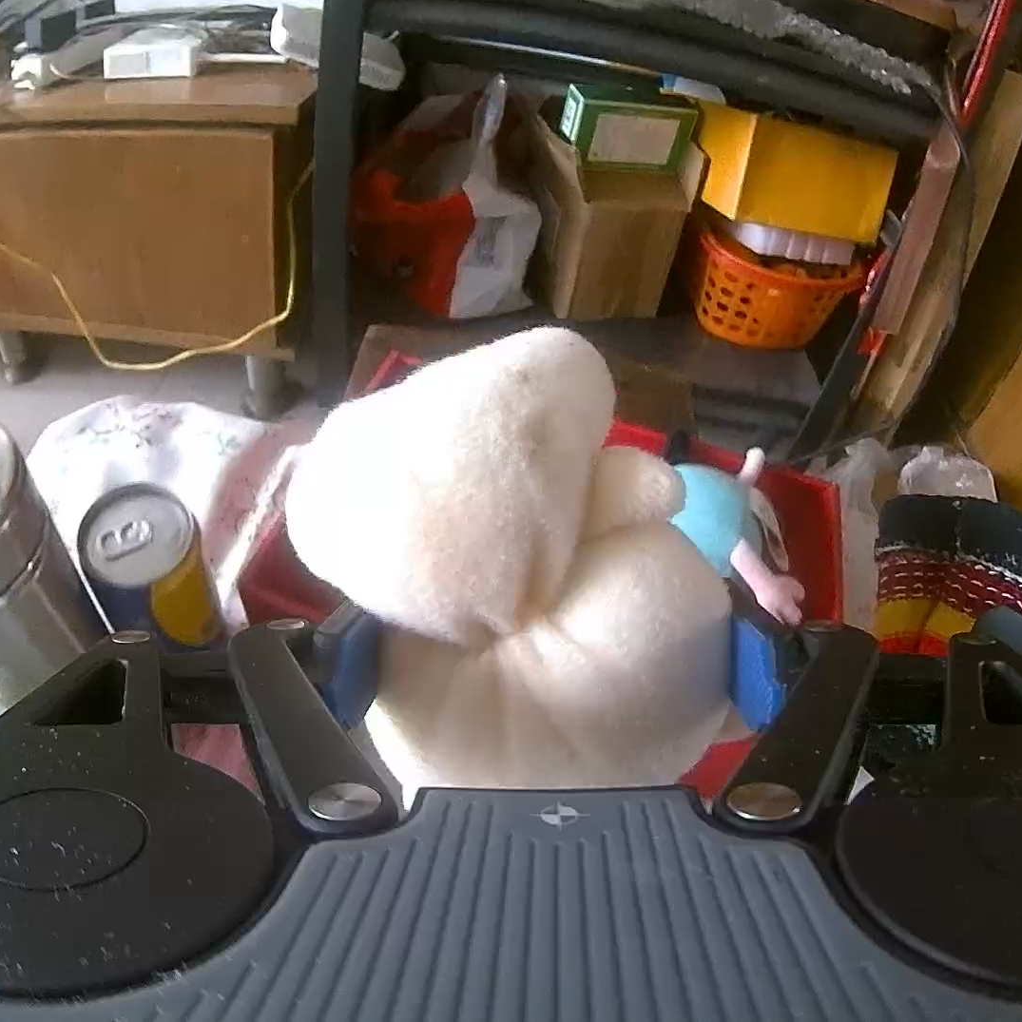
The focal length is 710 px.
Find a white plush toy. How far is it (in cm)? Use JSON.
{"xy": [557, 642], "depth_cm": 11.1}
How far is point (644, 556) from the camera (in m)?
0.120
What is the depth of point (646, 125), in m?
0.697
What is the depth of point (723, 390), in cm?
78.6
